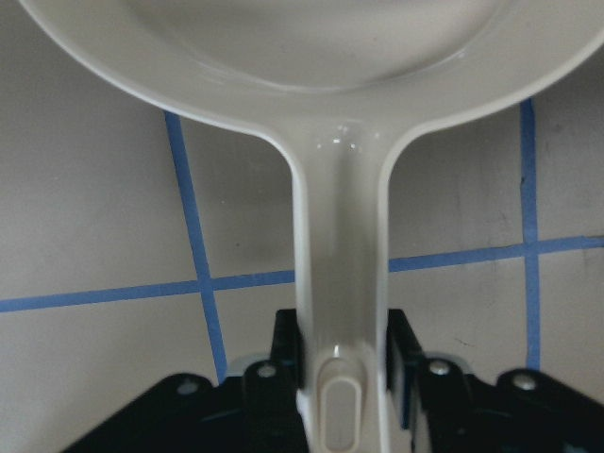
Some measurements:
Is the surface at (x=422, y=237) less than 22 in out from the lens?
Yes
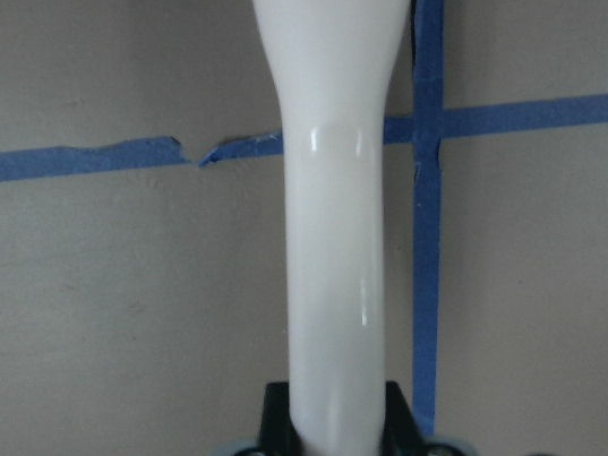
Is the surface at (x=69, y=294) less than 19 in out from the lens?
Yes
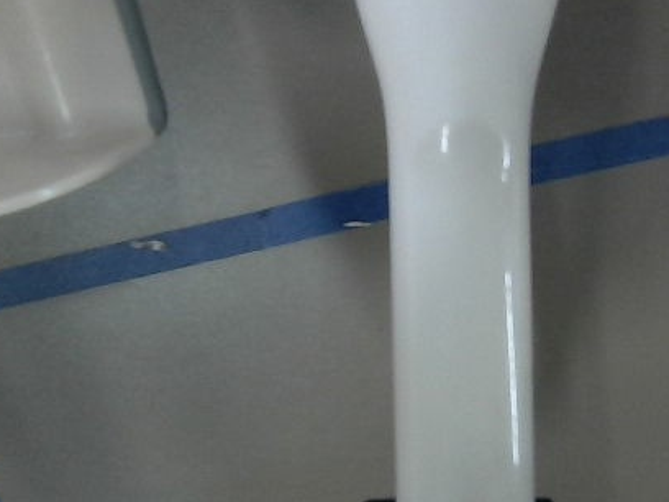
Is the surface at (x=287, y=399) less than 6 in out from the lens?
No
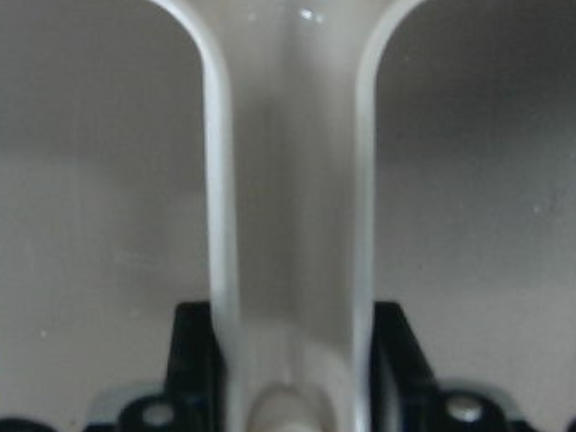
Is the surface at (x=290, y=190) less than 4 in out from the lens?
No
